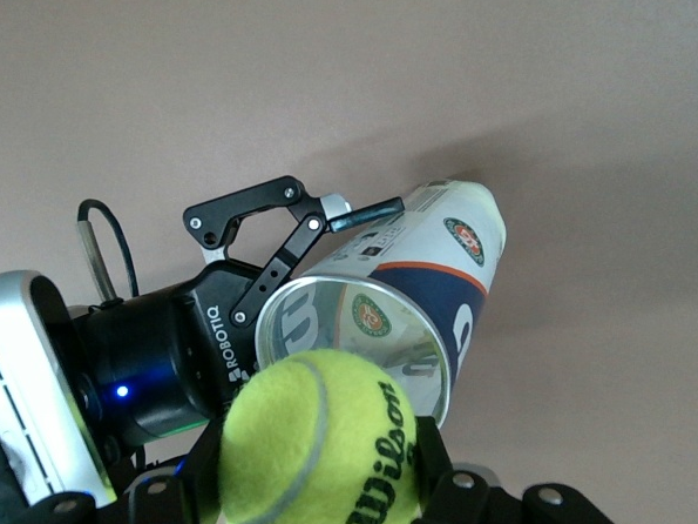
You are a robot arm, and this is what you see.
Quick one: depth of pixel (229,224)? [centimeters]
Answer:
22.5 cm, roughly.
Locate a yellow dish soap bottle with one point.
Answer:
I don't see any yellow dish soap bottle in this image.
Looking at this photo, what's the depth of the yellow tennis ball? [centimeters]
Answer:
It's roughly 12.3 cm from the lens.
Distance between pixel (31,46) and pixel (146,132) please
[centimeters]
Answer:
Looks like 15.3 cm.
